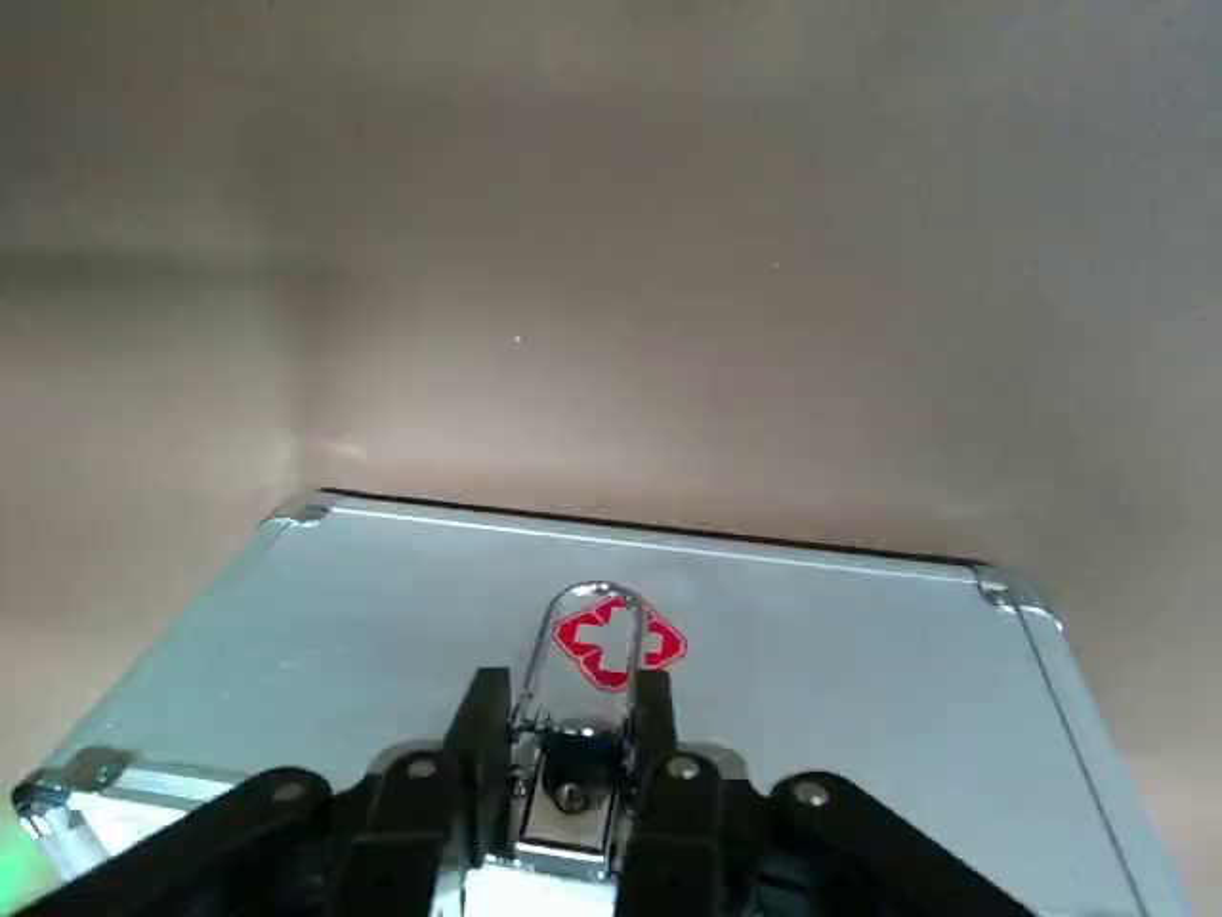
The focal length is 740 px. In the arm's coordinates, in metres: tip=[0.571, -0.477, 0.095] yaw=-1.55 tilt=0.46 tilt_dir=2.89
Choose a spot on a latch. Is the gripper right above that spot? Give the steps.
Latch: pixel (568, 799)
Where the gripper would land: (575, 709)
Gap right in the image ≈ 0.002 m
Gap up in the image ≈ -0.002 m
Image right, in the arm's axes = (cos(yaw), sin(yaw)) = (cos(-1.55), sin(-1.55)) = (0.021, -1.000)
Image up, in the arm's axes = (-sin(yaw), cos(yaw)) = (1.000, 0.021)
Move = gap right × image right + gap up × image up = 0.002 × (0.021, -1.000) + (-0.002) × (1.000, 0.021) = (-0.002, -0.002) m
Goal = tip + move = (0.571, -0.477) + (-0.002, -0.002) = (0.569, -0.479) m
Length of the move = √((-0.002)² + (-0.002)²) = 0.003 m
Lined up (within 0.02 m)? 0.003 < 0.02, so yes
